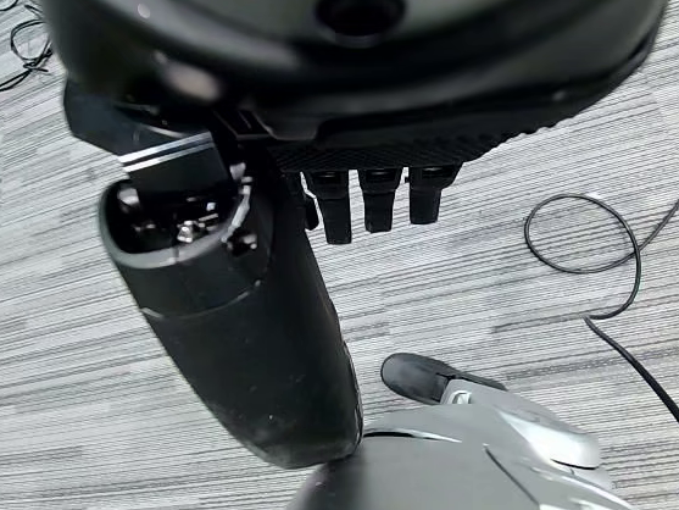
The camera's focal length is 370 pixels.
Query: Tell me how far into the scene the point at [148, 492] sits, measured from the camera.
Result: From the look of it, the point at [148, 492] is 67.9 cm from the camera.
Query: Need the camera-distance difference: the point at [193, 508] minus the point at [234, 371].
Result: Taking the point at [234, 371] as the reference, the point at [193, 508] is farther away by 58.1 cm.
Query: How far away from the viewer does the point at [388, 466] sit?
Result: The camera sees the point at [388, 466] at a depth of 12.2 cm.
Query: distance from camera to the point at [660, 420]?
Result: The distance from the camera to the point at [660, 420] comes out to 51.6 cm.
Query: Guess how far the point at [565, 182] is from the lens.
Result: The range from the camera to the point at [565, 182] is 59.4 cm.
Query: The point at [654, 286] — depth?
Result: The distance from the camera to the point at [654, 286] comes out to 54.3 cm.
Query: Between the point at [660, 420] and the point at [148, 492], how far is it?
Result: The point at [148, 492] and the point at [660, 420] are 84.9 cm apart.
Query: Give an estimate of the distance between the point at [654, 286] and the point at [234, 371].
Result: The point at [654, 286] and the point at [234, 371] sit about 67.2 cm from each other.
